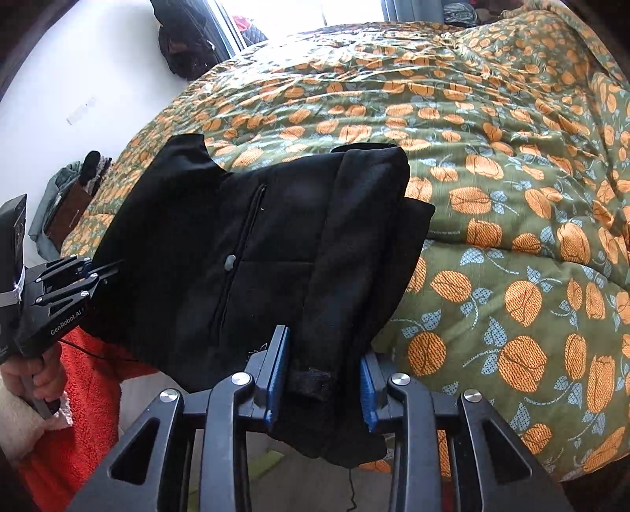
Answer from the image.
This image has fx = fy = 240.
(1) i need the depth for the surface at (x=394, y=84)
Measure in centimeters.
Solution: Approx. 33.8 cm
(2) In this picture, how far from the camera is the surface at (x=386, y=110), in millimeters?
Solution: Approx. 320 mm
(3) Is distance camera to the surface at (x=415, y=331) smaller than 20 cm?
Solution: Yes
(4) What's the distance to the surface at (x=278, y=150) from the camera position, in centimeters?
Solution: Approx. 31.5 cm
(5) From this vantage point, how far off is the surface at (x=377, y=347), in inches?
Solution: Approx. 6.4 in
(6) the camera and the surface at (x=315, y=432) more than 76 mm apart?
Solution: Yes
